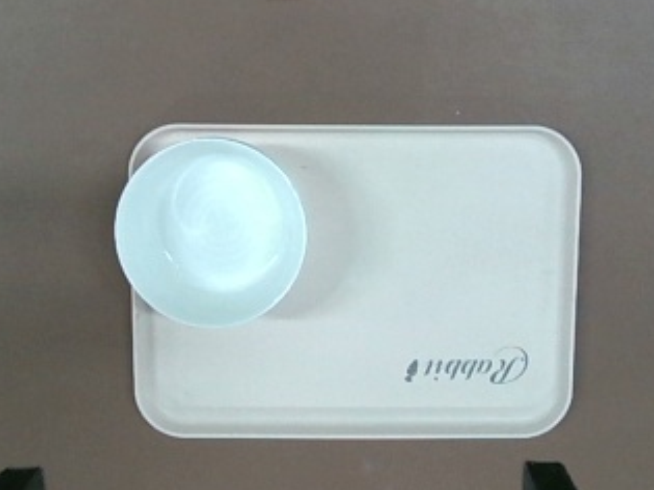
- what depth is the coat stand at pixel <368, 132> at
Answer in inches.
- I'd need a view that shows the coat stand, and this one doesn't.
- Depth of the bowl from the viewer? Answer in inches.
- about 21 inches
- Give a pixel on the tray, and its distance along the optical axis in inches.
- <457, 291>, 22 inches
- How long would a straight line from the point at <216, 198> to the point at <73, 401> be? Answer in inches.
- about 7 inches
